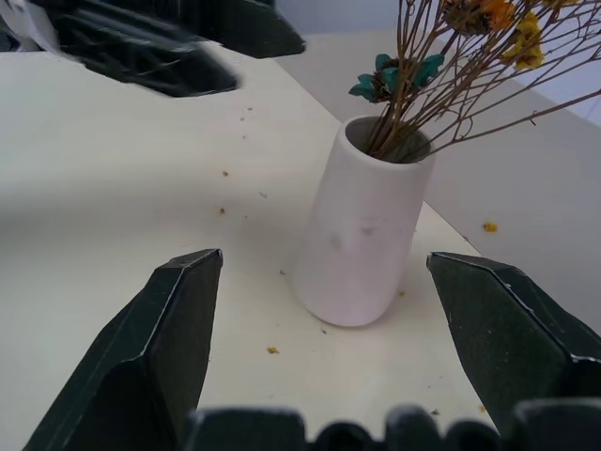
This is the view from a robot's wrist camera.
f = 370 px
pixel (x=386, y=349) range from camera	10.5 inches
the small teal flower at (x=396, y=74) depth value	7.4 inches
estimated depth of pixel (x=374, y=218)	8.3 inches
closest between pixel (x=388, y=63) and pixel (x=519, y=354)	pixel (x=519, y=354)
pixel (x=254, y=217) compared to pixel (x=494, y=368), nearer	pixel (x=494, y=368)
range to pixel (x=235, y=43)	7.3 inches
